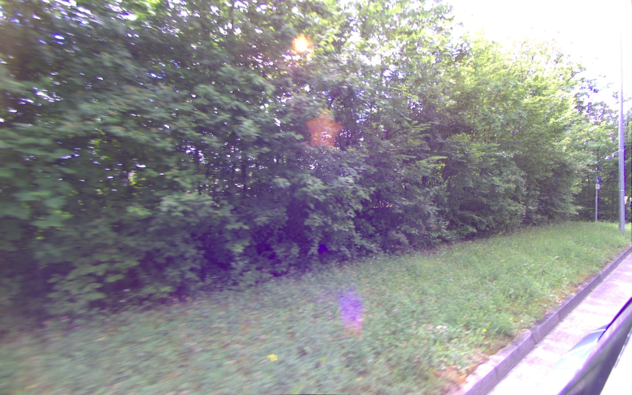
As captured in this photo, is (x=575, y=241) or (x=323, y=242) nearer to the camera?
(x=323, y=242)

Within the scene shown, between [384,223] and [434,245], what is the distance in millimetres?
1640

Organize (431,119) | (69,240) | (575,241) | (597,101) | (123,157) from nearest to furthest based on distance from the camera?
(69,240) < (123,157) < (431,119) < (575,241) < (597,101)

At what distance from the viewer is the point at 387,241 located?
712 centimetres

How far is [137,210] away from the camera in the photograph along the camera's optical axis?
3.22 m

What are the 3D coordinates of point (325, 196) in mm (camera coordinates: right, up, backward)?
(215, -38, -5126)

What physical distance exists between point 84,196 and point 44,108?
3.16 feet

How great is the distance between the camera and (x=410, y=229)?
6878 mm

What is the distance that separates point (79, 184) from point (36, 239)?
63 centimetres

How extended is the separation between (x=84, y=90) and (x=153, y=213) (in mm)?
1266

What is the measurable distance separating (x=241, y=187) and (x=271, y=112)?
4.37 ft

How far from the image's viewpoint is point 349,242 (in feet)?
22.4

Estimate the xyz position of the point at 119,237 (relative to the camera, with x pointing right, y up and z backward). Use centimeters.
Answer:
(-199, -44, -338)

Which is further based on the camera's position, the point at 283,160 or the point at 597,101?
the point at 597,101

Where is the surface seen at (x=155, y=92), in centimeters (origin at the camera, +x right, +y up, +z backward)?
(-162, 101, -339)

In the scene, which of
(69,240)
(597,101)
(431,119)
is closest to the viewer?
(69,240)

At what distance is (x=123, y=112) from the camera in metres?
3.39

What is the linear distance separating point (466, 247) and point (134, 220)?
21.5 feet

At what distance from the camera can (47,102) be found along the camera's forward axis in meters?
2.90

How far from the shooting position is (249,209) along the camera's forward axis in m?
4.48

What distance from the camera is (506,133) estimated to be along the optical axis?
11791mm

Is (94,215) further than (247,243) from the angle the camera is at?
No

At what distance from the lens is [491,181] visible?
28.2 ft
